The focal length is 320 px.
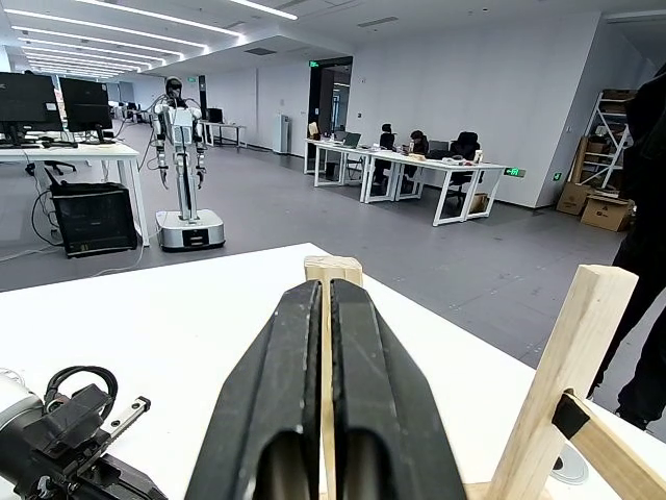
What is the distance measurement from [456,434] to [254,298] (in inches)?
14.12

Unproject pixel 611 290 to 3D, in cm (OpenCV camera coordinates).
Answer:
(15.2, 1.0, 17.0)

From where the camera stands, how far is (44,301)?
509 millimetres

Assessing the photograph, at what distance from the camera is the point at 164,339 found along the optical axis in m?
0.444

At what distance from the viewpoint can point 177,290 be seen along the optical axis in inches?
21.91

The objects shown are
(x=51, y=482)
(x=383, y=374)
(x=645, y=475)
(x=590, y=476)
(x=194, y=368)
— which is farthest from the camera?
(x=194, y=368)

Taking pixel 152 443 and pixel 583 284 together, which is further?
pixel 152 443

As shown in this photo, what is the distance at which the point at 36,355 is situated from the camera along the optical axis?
404 millimetres

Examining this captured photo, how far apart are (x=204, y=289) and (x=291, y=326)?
53.8 centimetres

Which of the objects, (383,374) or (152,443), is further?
(152,443)

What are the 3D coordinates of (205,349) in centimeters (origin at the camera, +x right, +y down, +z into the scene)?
(-16.7, 10.7, 43.0)

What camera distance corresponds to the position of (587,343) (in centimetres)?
18.2

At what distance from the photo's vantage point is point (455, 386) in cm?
40.0

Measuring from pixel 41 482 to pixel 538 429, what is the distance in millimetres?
316

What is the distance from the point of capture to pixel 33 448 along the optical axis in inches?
7.63

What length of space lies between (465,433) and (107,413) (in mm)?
333

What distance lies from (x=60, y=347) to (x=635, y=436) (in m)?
0.705

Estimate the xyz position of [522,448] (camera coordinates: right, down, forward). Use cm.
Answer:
(12.9, 11.8, 21.0)

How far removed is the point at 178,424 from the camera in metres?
0.329

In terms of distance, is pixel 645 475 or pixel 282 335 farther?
pixel 645 475

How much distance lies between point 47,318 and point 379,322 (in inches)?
23.30

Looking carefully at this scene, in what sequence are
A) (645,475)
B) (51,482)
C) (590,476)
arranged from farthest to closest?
(590,476), (51,482), (645,475)

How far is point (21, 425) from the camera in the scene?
200 mm
